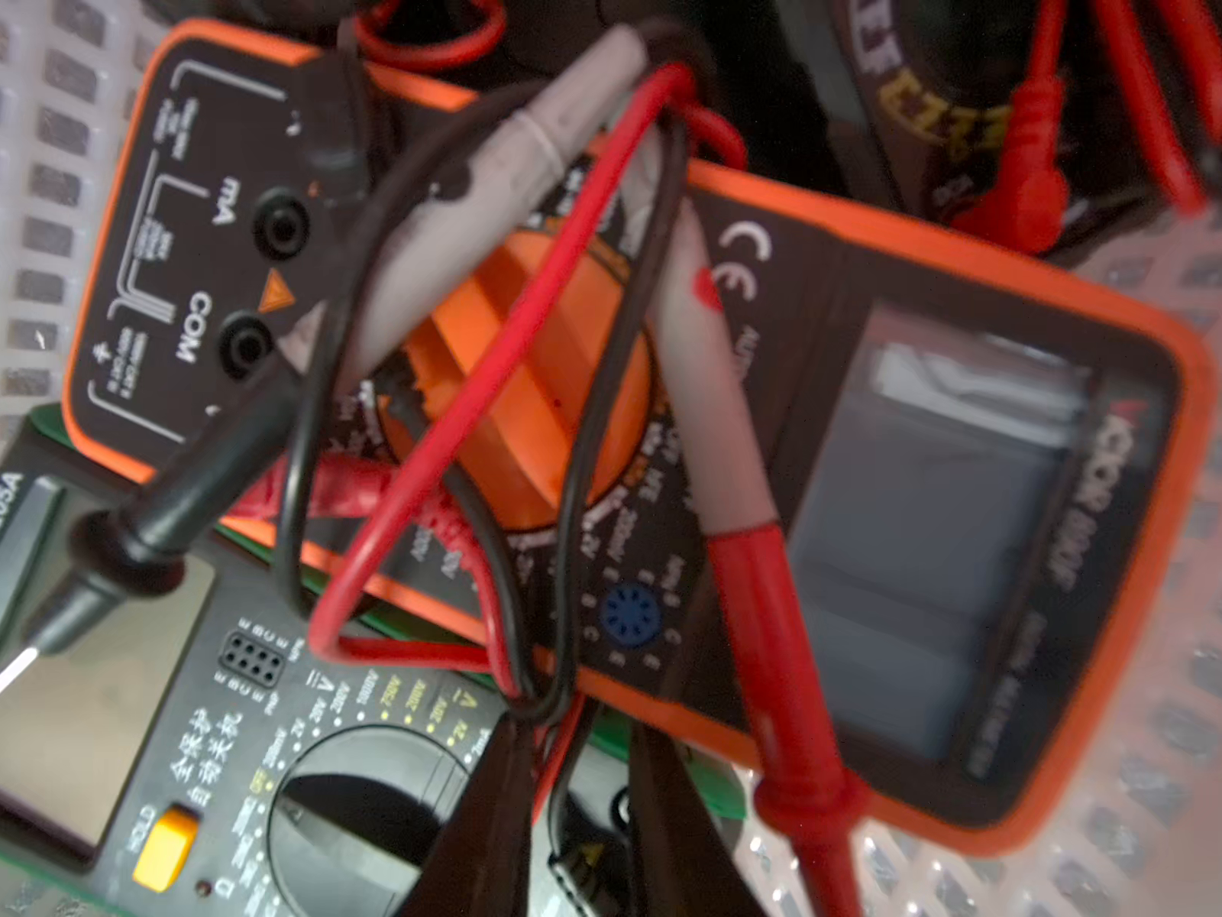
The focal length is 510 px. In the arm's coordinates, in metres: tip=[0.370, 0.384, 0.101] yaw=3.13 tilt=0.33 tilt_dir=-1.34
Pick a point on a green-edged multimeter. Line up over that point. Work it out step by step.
Green-edged multimeter: at (86, 713)
Where the gripper would land: (577, 743)
Offset right in the picture ≈ -0.103 m
Offset up in the picture ≈ -0.003 m
Picture right, in the arm's axes = (cos(yaw), sin(yaw)) = (cos(3.13), sin(3.13)) = (-1.000, 0.012)
Picture up, in the arm's axes = (-sin(yaw), cos(yaw)) = (-0.012, -1.000)
Move = offset right × picture right + offset up × picture up = -0.103 × (-1.000, 0.012) + (-0.003) × (-0.012, -1.000) = (0.103, 0.002) m
Goal = tip + move = (0.370, 0.384) + (0.103, 0.002) = (0.473, 0.386) m
Length of the move = √(0.103² + 0.002²) = 0.103 m
Already lined up (within 0.02 m)? 0.103 ≥ 0.02, so no
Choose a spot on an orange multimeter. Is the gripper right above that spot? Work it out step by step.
Orange multimeter: at (945, 516)
Where the gripper would land: (577, 743)
Offset right in the picture ≈ 0.052 m
Offset up in the picture ≈ 0.045 m
Picture right, in the arm's axes = (cos(yaw), sin(yaw)) = (cos(3.13), sin(3.13)) = (-1.000, 0.012)
Picture up, in the arm's axes = (-sin(yaw), cos(yaw)) = (-0.012, -1.000)
Move = offset right × picture right + offset up × picture up = 0.052 × (-1.000, 0.012) + 0.045 × (-0.012, -1.000) = (-0.053, -0.044) m
Goal = tip + move = (0.370, 0.384) + (-0.053, -0.044) = (0.317, 0.340) m
Length of the move = √((-0.053)² + (-0.044)²) = 0.069 m
Lined up (within 0.02 m)? 0.069 ≥ 0.02, so no
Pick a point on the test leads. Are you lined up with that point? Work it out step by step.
Test leads: at (771, 619)
Where the gripper would land: (577, 743)
Offset right in the picture ≈ 0.027 m
Offset up in the picture ≈ 0.034 m
Picture right, in the arm's axes = (cos(yaw), sin(yaw)) = (cos(3.13), sin(3.13)) = (-1.000, 0.012)
Picture up, in the arm's axes = (-sin(yaw), cos(yaw)) = (-0.012, -1.000)
Move = offset right × picture right + offset up × picture up = 0.027 × (-1.000, 0.012) + 0.034 × (-0.012, -1.000) = (-0.027, -0.034) m
Goal = tip + move = (0.370, 0.384) + (-0.027, -0.034) = (0.343, 0.350) m
Length of the move = √((-0.027)² + (-0.034)²) = 0.043 m
Lined up (within 0.02 m)? 0.043 ≥ 0.02, so no
